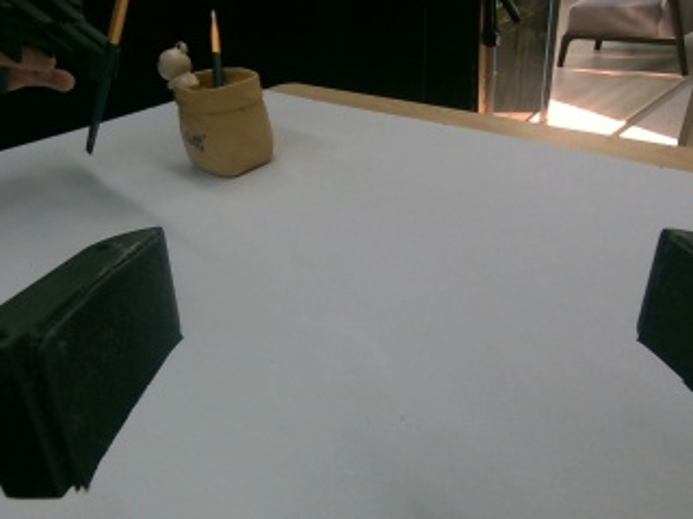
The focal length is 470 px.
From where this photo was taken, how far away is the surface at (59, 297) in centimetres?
6.6
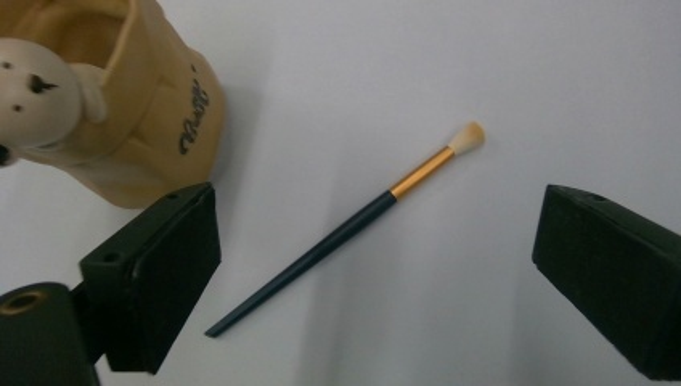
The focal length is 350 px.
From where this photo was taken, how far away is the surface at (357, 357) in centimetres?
15.6
